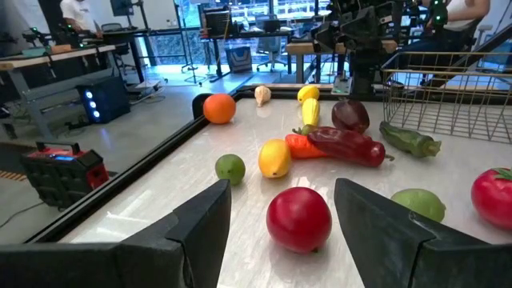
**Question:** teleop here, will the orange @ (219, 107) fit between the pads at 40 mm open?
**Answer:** No

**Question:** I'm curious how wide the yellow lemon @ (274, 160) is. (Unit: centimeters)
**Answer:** 4.9 cm

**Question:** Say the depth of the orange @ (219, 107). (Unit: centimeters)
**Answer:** 59.8 cm

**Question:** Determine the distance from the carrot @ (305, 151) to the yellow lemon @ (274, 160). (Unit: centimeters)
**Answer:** 7.7 cm

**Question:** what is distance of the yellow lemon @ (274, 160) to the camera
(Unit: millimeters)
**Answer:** 386 mm

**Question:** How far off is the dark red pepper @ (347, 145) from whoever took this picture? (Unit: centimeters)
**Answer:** 40.8 cm

